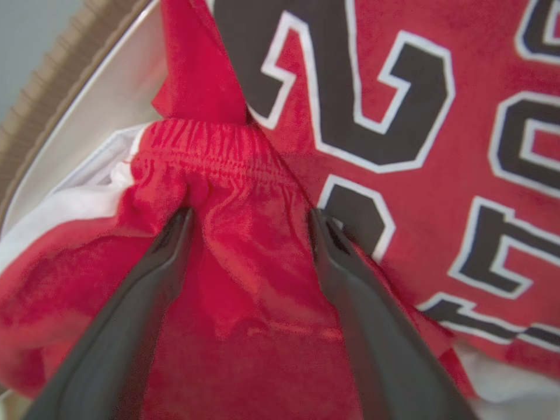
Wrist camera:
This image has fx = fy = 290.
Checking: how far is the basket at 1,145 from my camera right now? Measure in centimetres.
7.2
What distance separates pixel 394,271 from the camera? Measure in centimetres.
10.7
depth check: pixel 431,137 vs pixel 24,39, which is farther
pixel 24,39
